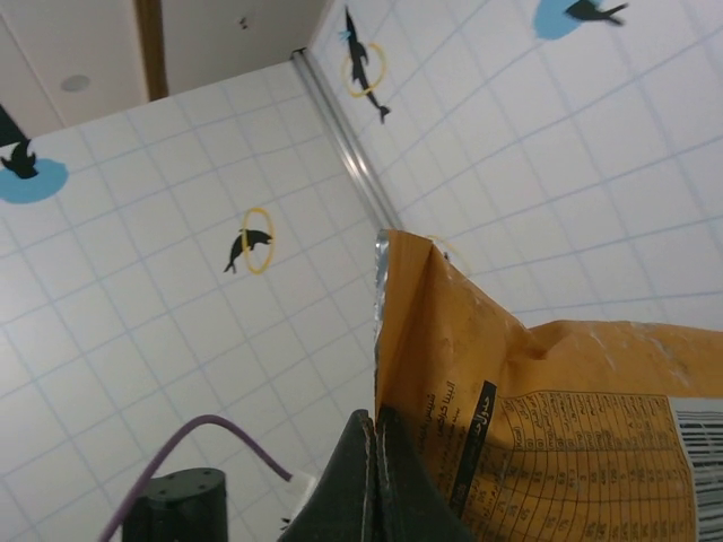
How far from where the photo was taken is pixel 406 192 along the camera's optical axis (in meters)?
0.772

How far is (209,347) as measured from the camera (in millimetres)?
703

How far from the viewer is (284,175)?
786mm

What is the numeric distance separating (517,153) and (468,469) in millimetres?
510

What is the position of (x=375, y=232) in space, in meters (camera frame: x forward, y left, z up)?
(0.840, -0.019, 0.075)

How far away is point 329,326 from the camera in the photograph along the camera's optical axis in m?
0.782

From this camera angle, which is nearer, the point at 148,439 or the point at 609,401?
the point at 609,401

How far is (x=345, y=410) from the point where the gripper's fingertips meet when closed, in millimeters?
710

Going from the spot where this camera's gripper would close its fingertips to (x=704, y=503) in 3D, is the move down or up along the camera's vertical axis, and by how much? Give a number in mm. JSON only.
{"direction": "down", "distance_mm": 25}

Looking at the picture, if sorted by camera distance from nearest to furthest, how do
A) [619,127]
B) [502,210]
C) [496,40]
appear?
1. [619,127]
2. [496,40]
3. [502,210]

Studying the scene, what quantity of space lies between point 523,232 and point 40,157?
706 mm

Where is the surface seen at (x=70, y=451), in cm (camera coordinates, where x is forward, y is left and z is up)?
(61.5, 41.5, -25.3)

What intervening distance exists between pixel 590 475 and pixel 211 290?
0.682 metres

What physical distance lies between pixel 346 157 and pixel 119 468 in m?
0.619

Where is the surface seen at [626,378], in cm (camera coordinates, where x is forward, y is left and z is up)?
(12.3, -7.3, -3.0)

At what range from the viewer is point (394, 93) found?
67.8 cm

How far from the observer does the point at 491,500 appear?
0.324 ft

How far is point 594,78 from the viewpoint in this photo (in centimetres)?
42.9

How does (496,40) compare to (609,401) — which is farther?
(496,40)

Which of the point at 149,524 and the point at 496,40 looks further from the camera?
the point at 496,40

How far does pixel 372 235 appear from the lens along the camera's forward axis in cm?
83.6

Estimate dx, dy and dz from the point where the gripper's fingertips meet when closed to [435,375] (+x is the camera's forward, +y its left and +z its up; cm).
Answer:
(0.6, -1.4, 1.1)

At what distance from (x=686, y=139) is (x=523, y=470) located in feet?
1.355

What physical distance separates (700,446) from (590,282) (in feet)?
1.530

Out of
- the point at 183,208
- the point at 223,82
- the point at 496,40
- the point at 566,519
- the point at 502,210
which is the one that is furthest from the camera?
the point at 223,82

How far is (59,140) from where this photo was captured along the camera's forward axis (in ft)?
2.164

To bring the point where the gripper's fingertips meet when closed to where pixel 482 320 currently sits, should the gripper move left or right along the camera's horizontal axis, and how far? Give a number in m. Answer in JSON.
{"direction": "right", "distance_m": 0.028}
